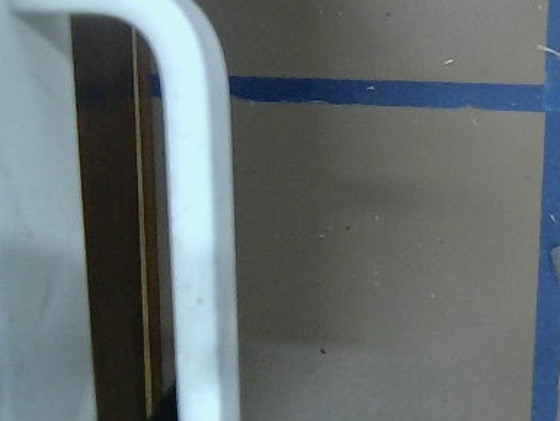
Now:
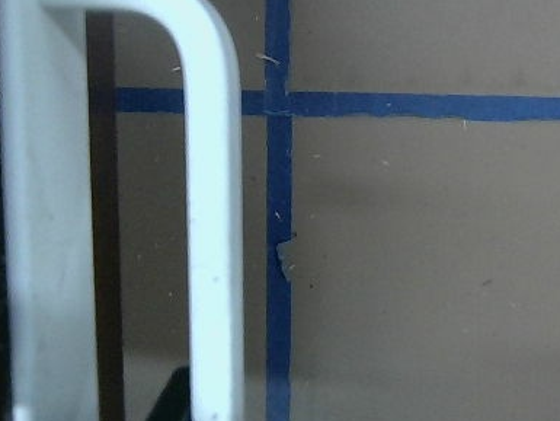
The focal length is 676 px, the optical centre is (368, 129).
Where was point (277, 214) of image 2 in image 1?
[551, 217]
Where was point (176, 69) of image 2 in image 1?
[449, 62]
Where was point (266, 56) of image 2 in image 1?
[548, 47]
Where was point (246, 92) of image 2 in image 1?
[524, 87]
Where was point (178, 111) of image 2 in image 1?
[448, 106]
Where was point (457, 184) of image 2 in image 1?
out of view
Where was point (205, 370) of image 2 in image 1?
moved
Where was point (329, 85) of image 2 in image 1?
out of view
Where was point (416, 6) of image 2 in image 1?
out of view
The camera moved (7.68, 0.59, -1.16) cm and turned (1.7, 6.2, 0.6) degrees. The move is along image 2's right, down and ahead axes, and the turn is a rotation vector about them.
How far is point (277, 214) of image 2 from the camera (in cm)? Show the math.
Match in image 1: (551, 217)
Lens distortion: small
Without the rotation = (551, 217) rotated by (-1.7, -6.2, -0.6) degrees = (476, 234)
Disparity in x = 476 - 277 = 199 px
Pixels from centre = 476 - 368 = 108 px
Depth = (focal length * move right - pixels from centre * move ahead) / disparity = (676 * 7.68 - 108 * (-1.16)) / 199 = (5191.68 - (-125.28)) / 199 = 5316.96 / 199 = 26.7 cm
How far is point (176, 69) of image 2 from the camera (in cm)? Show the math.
Match in image 1: (449, 62)
Lens distortion: small
Without the rotation = (449, 62) rotated by (-1.7, -6.2, -0.6) degrees = (375, 82)
Disparity in x = 375 - 176 = 199 px
Pixels from centre = 375 - 368 = 7 px
Depth = (focal length * move right - pixels from centre * move ahead) / disparity = (676 * 7.68 - 7 * (-1.16)) / 199 = (5191.68 - (-8.12)) / 199 = 5199.8 / 199 = 26.1 cm
